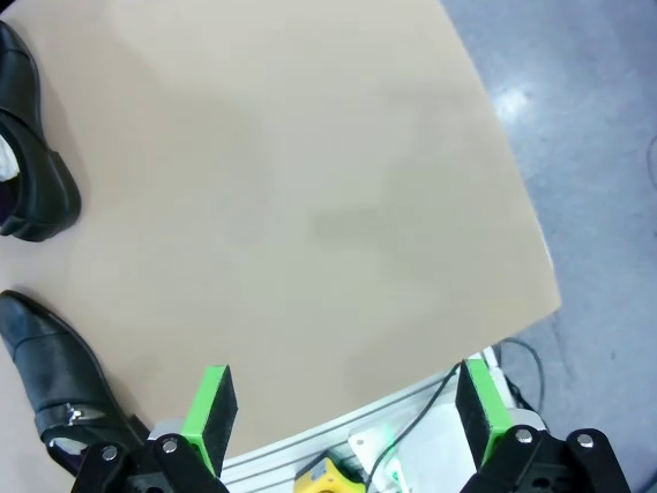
- Which of the spot at (7, 386) and the spot at (505, 57) is at the front, depth-wise?
- the spot at (7, 386)
- Between the spot at (225, 213) and the spot at (650, 241), what's closest to the camera?
- the spot at (225, 213)
- How far back from the lens is the spot at (245, 99)? A rough figure will do.
- around 0.36 m
- camera to the spot at (599, 1) distance pls
A rough figure will do.
- around 1.16 m
- Distance, the spot at (534, 53) to the spot at (245, 99)? A rough figure will do.
- around 1.24 m
- Find the distance between the spot at (534, 53) and the camera. A rough figure will do.
- around 1.19 m
